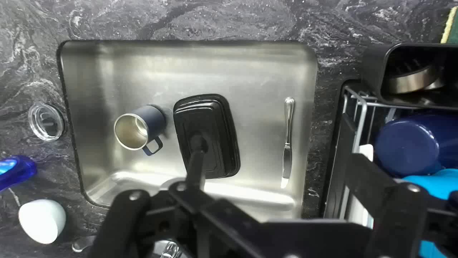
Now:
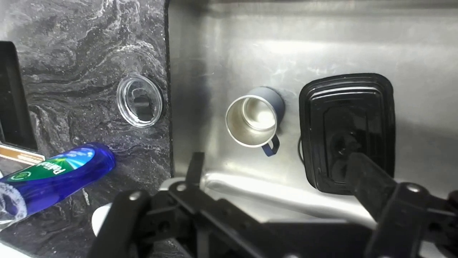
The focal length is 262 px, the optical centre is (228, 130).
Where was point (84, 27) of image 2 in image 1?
[1, 68]
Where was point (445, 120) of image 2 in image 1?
[261, 123]
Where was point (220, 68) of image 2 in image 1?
[117, 92]
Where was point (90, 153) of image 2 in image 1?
[12, 163]
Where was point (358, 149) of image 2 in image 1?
[209, 146]
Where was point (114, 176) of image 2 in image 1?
[36, 180]
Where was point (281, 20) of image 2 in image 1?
[153, 59]
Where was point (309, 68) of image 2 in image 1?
[176, 91]
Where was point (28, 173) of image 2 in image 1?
out of view
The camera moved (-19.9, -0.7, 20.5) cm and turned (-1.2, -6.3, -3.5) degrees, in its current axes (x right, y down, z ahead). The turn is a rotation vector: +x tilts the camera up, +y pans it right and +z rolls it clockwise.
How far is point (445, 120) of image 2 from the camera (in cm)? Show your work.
Match in image 1: (261, 123)
Lens distortion: small
Without the rotation = (261, 123) rotated by (1.2, 6.3, 3.5) degrees = (291, 120)
Parallax in x = 291 − 445 = -154 px
Pixels from centre = 291 − 228 = 63 px
Depth = (focal length × move right − pixels from centre × move ahead) / parallax = (262 × (-19.9) − 63 × 20.5) / (-154) = (-5213.8 − 1291.5) / (-154) = -6505.3 / (-154) = 42.2 cm
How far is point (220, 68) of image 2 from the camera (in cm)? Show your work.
Match in image 1: (117, 92)
Lens distortion: small
Without the rotation = (117, 92) rotated by (1.2, 6.3, 3.5) degrees = (152, 82)
Parallax in x = 152 − 220 = -68 px
Pixels from centre = 152 − 228 = -76 px
Depth = (focal length × move right − pixels from centre × move ahead) / parallax = (262 × (-19.9) − (-76) × 20.5) / (-68) = (-5213.8 − (-1558)) / (-68) = -3655.8 / (-68) = 53.8 cm
